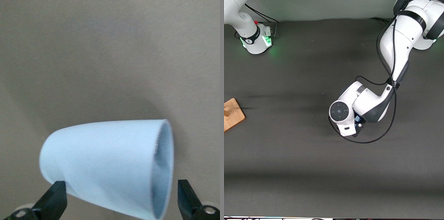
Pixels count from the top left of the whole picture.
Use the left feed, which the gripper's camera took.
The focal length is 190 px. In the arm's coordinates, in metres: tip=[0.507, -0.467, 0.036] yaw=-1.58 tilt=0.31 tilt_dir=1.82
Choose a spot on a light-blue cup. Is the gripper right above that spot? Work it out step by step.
Light-blue cup: at (108, 165)
Where the gripper would land: (122, 192)
Error right in the image: about 0.001 m
Error up in the image: about 0.036 m
Image right, in the arm's axes = (cos(yaw), sin(yaw)) = (cos(-1.58), sin(-1.58)) = (-0.009, -1.000)
Image up, in the arm's axes = (-sin(yaw), cos(yaw)) = (1.000, -0.009)
Move = error right * image right + error up * image up = 0.001 * (-0.009, -1.000) + 0.036 * (1.000, -0.009) = (0.036, -0.001) m
Goal = tip + move = (0.507, -0.467) + (0.036, -0.001) = (0.543, -0.468) m
Distance to move = sqrt(0.036^2 + (-0.001)^2) = 0.036 m
Lined up (within 0.02 m)? 0.036 >= 0.02, so no
